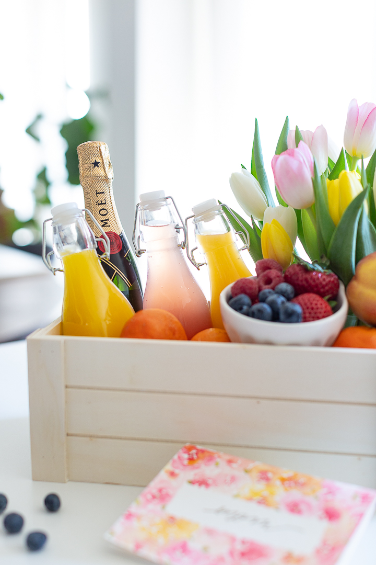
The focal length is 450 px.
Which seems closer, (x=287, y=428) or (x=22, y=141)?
(x=287, y=428)

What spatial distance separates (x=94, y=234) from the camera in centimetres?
68

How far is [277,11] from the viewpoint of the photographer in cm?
138

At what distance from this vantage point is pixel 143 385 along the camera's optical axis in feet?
1.51

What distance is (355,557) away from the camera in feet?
1.23

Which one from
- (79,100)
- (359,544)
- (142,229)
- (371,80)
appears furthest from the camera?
(79,100)

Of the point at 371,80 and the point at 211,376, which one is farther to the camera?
the point at 371,80

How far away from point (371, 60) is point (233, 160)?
505mm

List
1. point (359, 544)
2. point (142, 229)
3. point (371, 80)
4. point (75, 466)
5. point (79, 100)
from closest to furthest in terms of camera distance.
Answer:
point (359, 544) < point (75, 466) < point (142, 229) < point (371, 80) < point (79, 100)

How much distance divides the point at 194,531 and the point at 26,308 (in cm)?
100

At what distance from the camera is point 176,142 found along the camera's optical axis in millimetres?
1648

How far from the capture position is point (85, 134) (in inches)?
62.9

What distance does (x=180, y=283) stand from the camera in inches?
24.8

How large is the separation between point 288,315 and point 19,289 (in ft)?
3.37

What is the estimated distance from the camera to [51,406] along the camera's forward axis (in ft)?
1.57

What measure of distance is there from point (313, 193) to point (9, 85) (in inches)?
52.6

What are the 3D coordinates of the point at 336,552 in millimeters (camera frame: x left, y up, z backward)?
(-108, -196, -324)

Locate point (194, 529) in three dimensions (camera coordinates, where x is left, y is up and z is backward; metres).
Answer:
(0.00, -0.20, -0.36)

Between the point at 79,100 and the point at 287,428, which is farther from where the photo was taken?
the point at 79,100

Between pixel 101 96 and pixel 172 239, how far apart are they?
1.22m

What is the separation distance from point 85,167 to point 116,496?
44cm

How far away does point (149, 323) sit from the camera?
489 mm

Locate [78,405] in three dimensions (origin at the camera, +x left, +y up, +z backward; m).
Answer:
(0.12, -0.13, -0.48)
